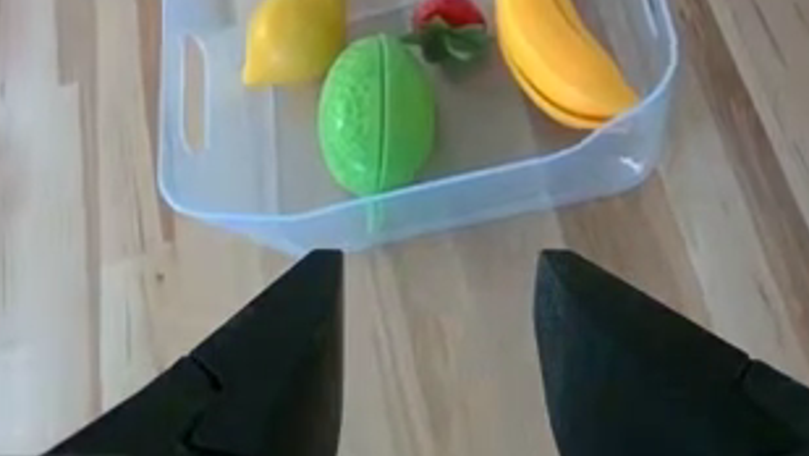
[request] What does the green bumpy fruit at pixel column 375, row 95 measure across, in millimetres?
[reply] Around 49 mm
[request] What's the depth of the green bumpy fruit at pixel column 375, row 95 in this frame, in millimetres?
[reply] Around 345 mm
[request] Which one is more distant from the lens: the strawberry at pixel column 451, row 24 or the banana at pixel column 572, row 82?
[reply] The strawberry
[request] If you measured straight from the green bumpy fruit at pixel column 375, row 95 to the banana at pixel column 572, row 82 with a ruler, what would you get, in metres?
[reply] Around 0.08 m
